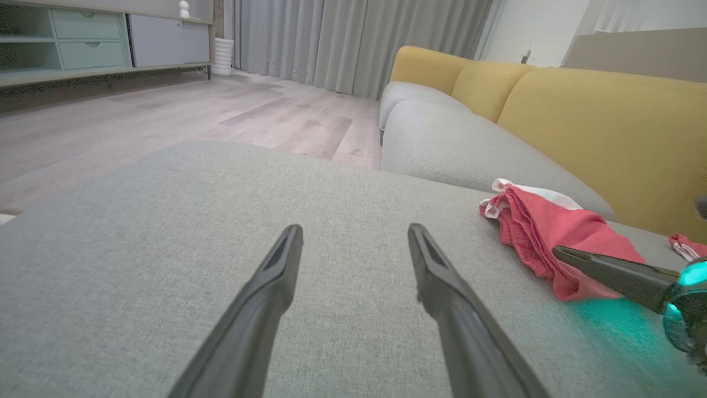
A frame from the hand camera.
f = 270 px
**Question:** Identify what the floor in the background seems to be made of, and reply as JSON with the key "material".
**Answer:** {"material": "wood or wood-look planks"}

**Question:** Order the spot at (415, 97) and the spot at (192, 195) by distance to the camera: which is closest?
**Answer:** The spot at (192, 195)

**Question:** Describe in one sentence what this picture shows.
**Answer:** A robot's gripper fingers reach over a grey upholstered seat in a living room, with folded red and white fabric to the right, a yellow-backed sofa behind it, and a low cabinet and grey curtains in the background.

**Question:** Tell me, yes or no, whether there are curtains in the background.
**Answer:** Yes, there are grey curtains hanging in the background.

